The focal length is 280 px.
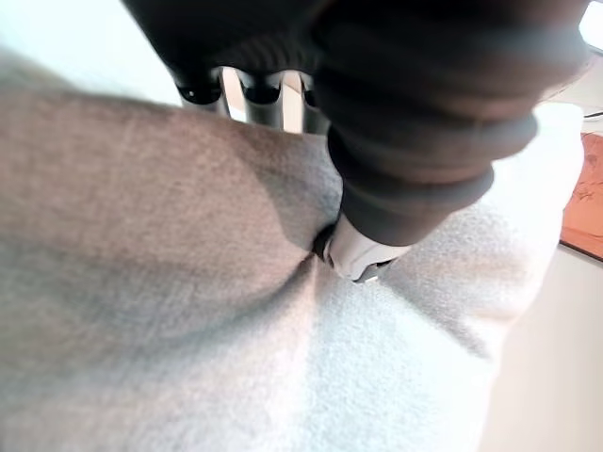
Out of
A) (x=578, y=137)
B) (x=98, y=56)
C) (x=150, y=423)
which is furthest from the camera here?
(x=578, y=137)

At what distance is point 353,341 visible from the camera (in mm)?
120

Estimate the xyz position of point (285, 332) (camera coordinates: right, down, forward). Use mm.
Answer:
(-9, 39, 113)

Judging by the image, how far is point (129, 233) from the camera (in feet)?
0.326

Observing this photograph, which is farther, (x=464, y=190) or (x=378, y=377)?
(x=378, y=377)

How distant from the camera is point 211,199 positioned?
0.104 metres

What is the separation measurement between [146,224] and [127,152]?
0.025 meters

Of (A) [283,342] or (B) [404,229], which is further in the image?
(A) [283,342]

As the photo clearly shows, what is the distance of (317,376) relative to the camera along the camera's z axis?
11.5cm

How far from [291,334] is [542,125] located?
0.174m

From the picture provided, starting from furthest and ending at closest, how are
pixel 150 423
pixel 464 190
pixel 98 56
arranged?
pixel 98 56 → pixel 150 423 → pixel 464 190

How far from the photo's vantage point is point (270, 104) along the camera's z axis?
0.117 meters

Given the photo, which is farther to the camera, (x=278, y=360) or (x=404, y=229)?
(x=278, y=360)

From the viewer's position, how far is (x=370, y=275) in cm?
10.2

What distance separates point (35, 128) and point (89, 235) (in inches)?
1.49

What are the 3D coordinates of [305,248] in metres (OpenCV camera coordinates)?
(-0.001, 0.005, 0.114)

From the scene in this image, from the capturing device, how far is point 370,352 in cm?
12.0

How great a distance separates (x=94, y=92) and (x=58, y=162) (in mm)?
26

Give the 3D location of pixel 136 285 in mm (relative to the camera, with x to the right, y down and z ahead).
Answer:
(-60, 18, 100)

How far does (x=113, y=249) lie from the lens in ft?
0.324

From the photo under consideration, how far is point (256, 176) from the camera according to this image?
0.352 ft

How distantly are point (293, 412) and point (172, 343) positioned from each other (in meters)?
0.052

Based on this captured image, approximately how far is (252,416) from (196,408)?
20 mm
